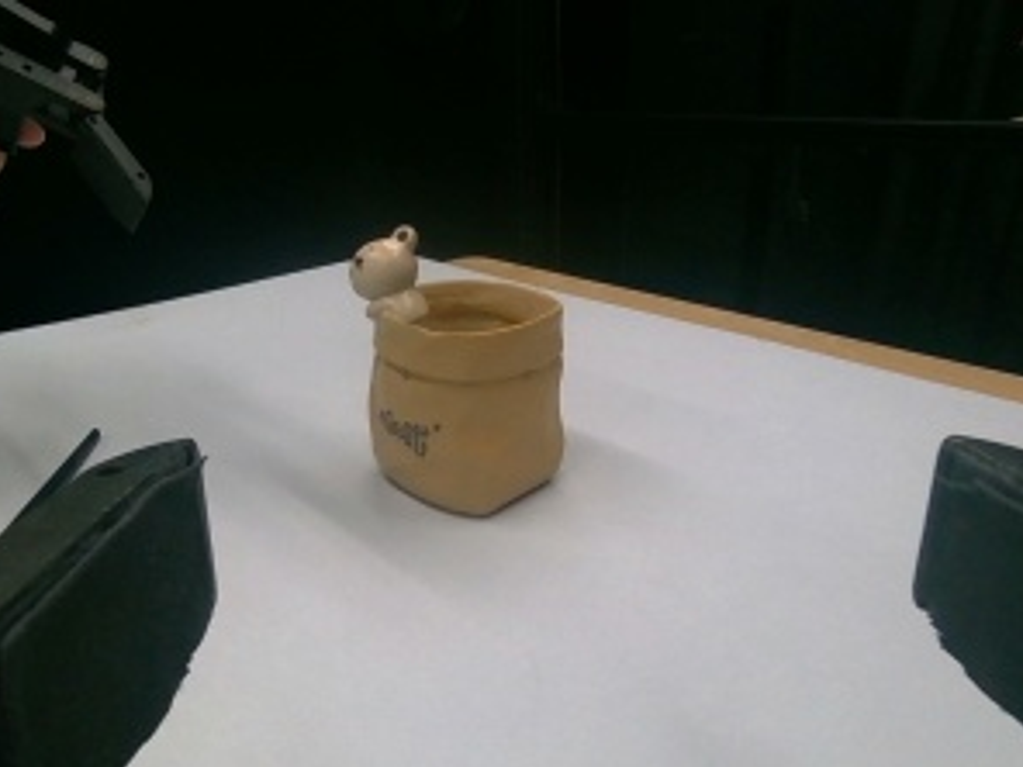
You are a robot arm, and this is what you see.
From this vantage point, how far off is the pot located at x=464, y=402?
About 28 centimetres.
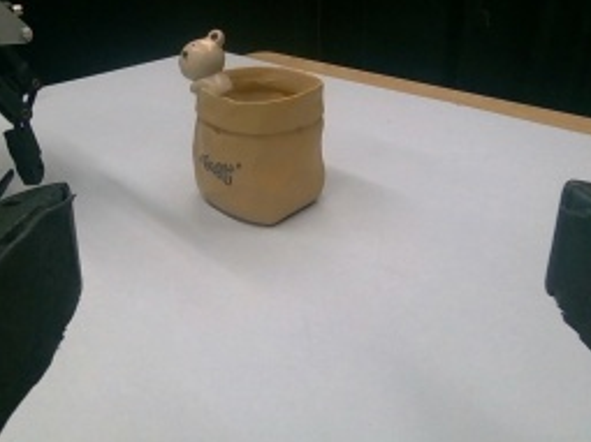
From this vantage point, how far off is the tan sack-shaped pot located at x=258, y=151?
About 28 centimetres.
